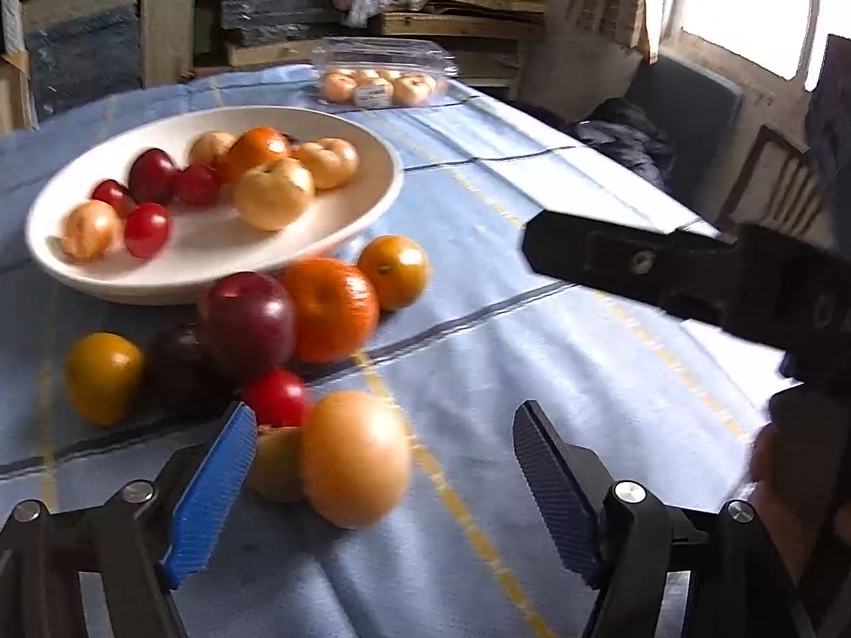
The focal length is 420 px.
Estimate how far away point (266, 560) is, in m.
0.120
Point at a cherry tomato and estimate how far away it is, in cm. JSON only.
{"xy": [149, 224], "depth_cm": 20.4}
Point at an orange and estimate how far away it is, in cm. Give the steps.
Pixel: (332, 295)
Edges: (324, 258), (340, 358)
Span in the image = √((340 − 324)² + (358 − 258)²) = 101 px
True span ≈ 4.2 cm
Distance = focal length × true span ÷ span in the image = 420 × 4.2 ÷ 101 = 17.5 cm
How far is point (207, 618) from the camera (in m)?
0.100
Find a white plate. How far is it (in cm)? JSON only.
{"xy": [210, 246], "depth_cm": 23.0}
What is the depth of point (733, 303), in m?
0.063
